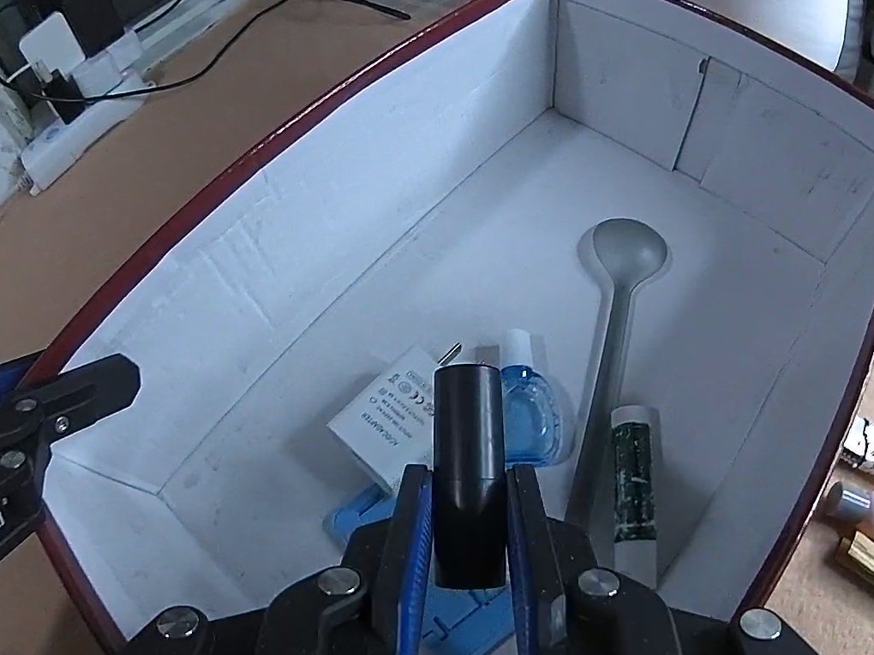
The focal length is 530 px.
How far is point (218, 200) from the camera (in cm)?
14.9
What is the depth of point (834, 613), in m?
0.16
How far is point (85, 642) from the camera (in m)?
0.17
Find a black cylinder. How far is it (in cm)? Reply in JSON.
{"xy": [467, 392], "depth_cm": 11.9}
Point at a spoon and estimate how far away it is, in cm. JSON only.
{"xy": [629, 249], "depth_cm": 23.4}
